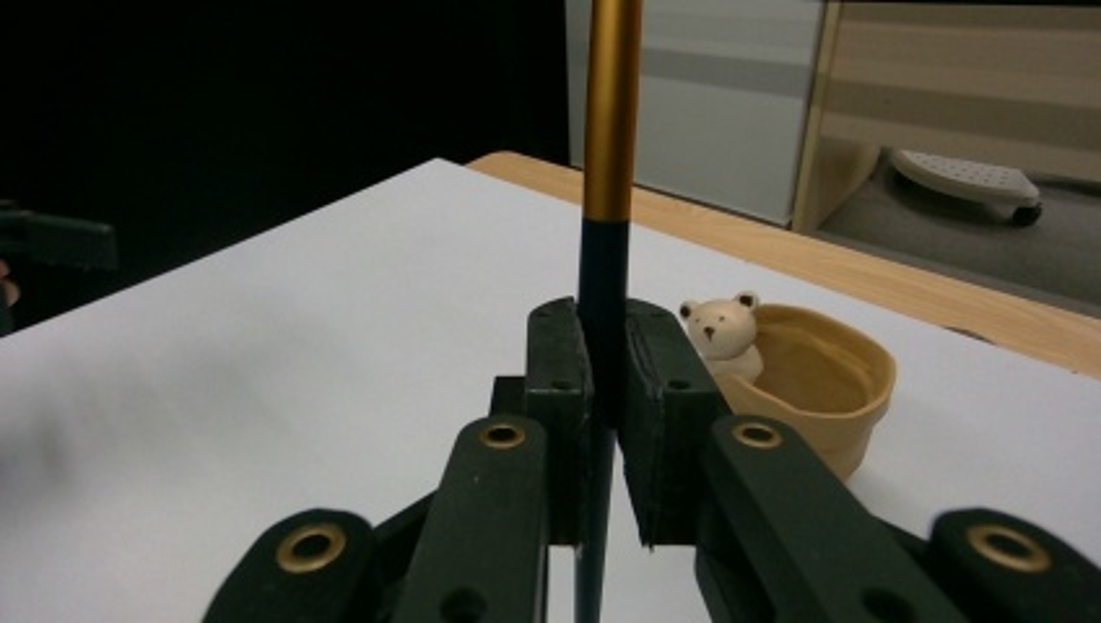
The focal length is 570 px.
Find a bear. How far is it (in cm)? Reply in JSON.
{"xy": [720, 320], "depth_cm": 22.8}
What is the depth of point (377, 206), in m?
0.591
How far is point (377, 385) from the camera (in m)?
0.364
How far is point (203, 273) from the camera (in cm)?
50.4
